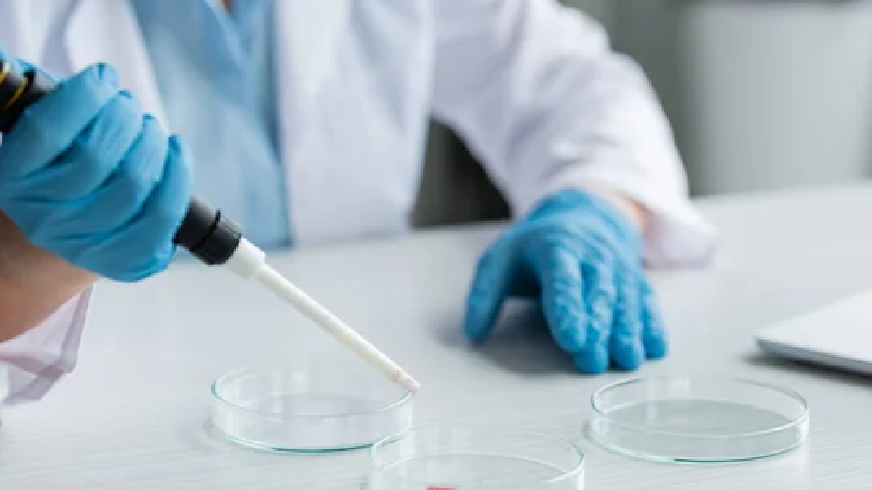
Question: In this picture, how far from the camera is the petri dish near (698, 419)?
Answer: The depth is 87.4 cm.

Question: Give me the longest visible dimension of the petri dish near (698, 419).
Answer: close to 9.7 cm

